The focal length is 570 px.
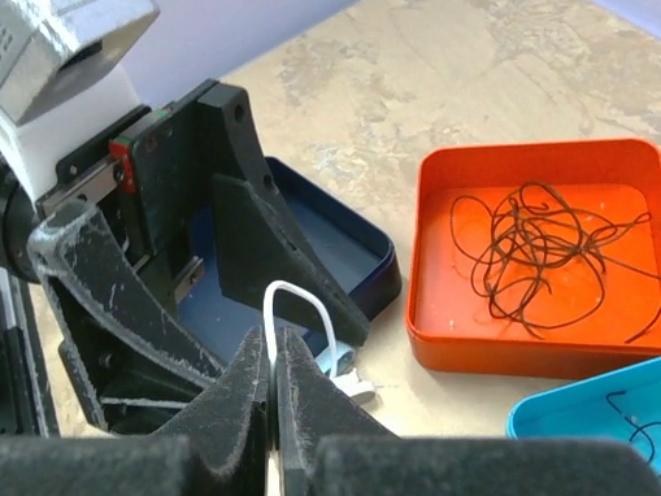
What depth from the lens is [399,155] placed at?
594mm

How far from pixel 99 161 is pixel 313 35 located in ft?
2.004

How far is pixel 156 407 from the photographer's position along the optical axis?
0.202 m

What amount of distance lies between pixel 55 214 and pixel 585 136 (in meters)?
0.516

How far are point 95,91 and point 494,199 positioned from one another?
418 mm

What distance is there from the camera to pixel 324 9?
2.635 ft

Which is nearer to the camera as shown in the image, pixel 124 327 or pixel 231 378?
pixel 231 378

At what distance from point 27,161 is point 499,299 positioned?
1.287ft

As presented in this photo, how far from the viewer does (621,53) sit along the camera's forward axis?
0.605 m

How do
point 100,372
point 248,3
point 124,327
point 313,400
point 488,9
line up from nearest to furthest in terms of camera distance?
1. point 313,400
2. point 124,327
3. point 100,372
4. point 488,9
5. point 248,3

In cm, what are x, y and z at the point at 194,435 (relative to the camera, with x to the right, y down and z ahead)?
(-1.9, 2.6, 7.5)

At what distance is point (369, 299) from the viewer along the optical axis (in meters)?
0.469

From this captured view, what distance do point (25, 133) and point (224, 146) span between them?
76 mm

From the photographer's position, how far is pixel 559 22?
65.3cm

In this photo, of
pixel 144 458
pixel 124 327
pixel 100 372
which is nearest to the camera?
pixel 144 458

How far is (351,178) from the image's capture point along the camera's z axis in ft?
1.940

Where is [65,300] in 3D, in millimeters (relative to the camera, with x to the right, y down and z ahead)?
(-82, 16, 167)

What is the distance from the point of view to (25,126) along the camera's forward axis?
162mm

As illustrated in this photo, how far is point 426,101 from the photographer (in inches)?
24.80

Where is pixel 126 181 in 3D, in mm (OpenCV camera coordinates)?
(-72, -24, 194)

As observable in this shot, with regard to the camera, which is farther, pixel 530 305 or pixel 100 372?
pixel 530 305

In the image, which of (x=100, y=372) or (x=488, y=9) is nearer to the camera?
(x=100, y=372)

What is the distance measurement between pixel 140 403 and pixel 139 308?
0.155ft
